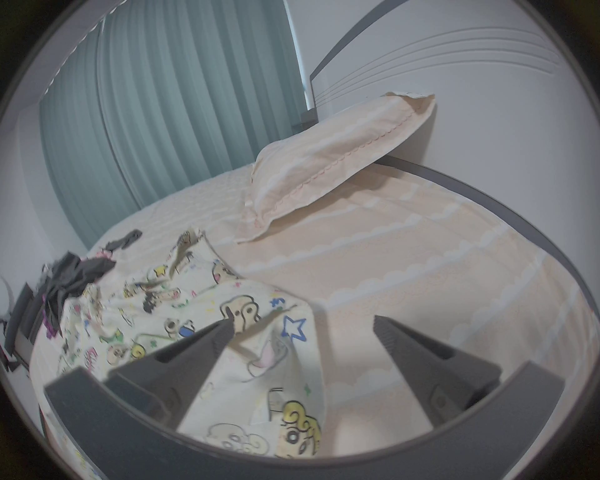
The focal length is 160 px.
- Which is farther away in this picture, pixel (242, 374) or pixel (251, 208)?
= pixel (251, 208)
- Need depth of pixel (296, 118) from the camera. In mm, please. Just the number.
= 1154
- What's the length of the vector from pixel (282, 300) to pixel (230, 119), in mm? Just the number.
= 1415
- Is it pixel (256, 288) or pixel (286, 282) that's farther from the camera?
= pixel (286, 282)
- quick q: pixel (282, 300) under 300 millimeters from the cam? (Y/N)
= Y.
